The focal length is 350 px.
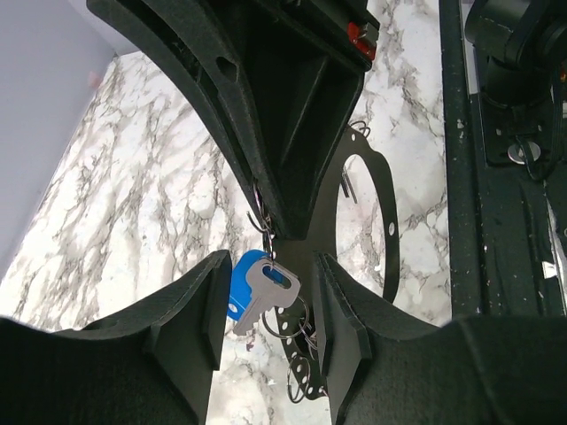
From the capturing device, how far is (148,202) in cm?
55.1

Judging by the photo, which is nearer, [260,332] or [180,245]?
[260,332]

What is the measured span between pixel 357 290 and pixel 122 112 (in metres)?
0.727

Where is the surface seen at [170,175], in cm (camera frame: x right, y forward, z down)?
(-18.7, 56.0, -6.6)

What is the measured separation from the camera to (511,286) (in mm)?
328

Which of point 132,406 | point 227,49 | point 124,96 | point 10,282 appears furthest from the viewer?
point 124,96

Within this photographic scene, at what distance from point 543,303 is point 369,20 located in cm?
31.0

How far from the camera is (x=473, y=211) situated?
37.6cm

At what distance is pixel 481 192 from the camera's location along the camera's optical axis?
1.241 feet

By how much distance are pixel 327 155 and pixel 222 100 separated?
0.172 feet

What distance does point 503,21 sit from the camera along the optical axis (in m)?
0.309

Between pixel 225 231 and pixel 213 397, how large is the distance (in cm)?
20.2

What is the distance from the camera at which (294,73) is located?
0.144 meters

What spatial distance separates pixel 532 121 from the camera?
380 millimetres

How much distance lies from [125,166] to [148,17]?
1.790ft

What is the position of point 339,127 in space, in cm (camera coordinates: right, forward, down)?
(2.4, 15.5, -4.0)

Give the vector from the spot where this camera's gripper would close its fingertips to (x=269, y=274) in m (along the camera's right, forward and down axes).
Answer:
(-0.001, 0.011, 0.008)

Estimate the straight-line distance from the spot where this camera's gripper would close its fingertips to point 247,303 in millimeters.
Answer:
29

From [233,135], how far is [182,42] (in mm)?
39

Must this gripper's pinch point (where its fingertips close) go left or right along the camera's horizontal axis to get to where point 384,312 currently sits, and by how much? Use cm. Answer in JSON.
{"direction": "right", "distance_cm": 3.0}

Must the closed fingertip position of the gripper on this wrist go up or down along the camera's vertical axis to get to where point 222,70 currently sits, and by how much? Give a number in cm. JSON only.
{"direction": "up", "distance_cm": 7.0}

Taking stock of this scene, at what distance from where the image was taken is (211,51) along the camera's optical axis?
0.380ft

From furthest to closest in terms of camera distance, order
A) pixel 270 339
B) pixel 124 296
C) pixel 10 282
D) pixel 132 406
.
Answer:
1. pixel 10 282
2. pixel 124 296
3. pixel 270 339
4. pixel 132 406

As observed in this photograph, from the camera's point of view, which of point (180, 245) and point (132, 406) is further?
point (180, 245)

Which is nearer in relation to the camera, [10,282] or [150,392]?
[150,392]

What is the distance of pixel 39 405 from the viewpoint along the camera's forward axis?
1.66 inches

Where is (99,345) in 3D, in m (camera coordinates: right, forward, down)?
(-0.026, 0.049, 0.018)
